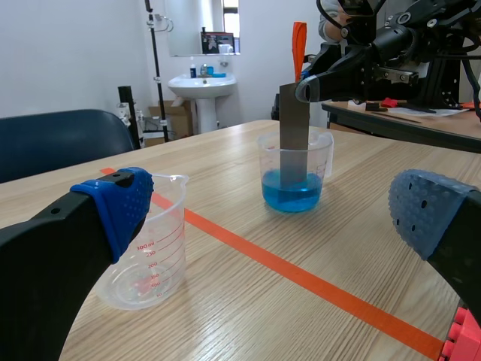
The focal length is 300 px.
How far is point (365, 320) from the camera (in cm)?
22.1
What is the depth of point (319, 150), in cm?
33.7
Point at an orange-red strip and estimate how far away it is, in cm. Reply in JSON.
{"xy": [400, 330], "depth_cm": 21.1}
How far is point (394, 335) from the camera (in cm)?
20.8
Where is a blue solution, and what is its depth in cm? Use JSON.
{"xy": [301, 197], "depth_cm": 36.1}
